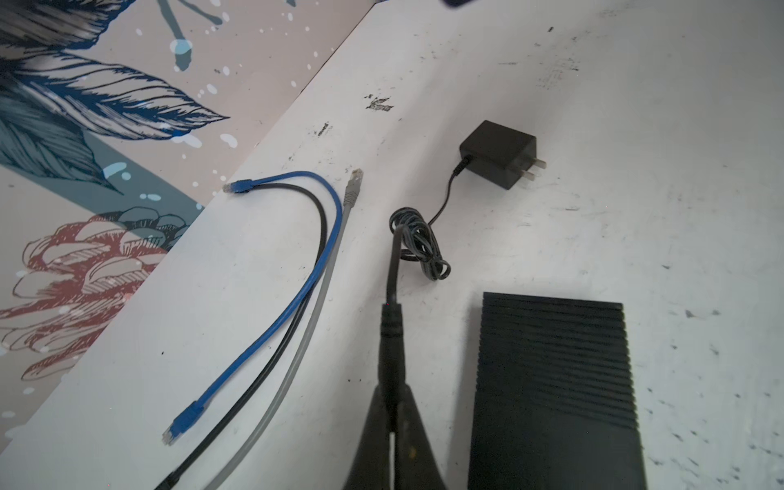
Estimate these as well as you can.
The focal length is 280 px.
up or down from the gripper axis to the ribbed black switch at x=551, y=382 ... down
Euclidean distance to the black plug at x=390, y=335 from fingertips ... 2.7 cm
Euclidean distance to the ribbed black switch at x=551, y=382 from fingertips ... 8.6 cm
